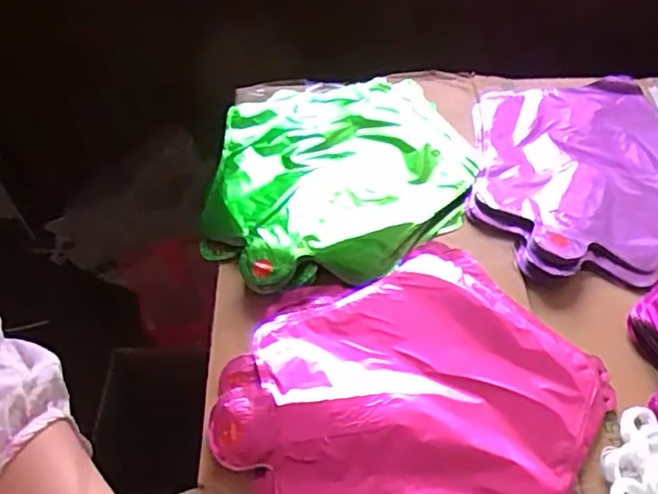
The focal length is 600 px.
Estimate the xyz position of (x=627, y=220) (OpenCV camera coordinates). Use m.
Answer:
(0.264, -0.023, 0.519)

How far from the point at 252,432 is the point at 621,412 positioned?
26.1 cm

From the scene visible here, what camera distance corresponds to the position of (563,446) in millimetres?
393

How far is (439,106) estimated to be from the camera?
2.137 ft

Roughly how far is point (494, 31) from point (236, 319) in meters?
0.73

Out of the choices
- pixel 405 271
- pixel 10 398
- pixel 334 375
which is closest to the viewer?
pixel 10 398

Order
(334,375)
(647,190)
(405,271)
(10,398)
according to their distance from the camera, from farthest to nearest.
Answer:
(647,190)
(405,271)
(334,375)
(10,398)

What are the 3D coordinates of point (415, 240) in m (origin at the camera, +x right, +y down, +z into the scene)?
(0.075, -0.005, 0.520)

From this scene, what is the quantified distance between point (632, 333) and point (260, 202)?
328 mm

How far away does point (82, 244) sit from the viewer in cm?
132.3

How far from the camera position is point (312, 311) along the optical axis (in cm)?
47.5

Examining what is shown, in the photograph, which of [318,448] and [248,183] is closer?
[318,448]

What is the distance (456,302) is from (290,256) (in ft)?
0.45

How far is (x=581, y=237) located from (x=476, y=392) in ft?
0.57

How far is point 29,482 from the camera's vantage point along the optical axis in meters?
0.36

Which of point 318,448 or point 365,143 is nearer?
point 318,448

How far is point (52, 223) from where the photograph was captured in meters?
1.31

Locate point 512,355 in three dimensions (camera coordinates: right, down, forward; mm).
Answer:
(135, 80, 437)

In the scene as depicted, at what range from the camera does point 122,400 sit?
3.111 feet

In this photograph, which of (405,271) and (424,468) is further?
(405,271)

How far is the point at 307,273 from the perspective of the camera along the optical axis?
1.602 feet

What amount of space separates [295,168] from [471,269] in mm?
190

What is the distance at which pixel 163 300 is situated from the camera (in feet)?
3.18
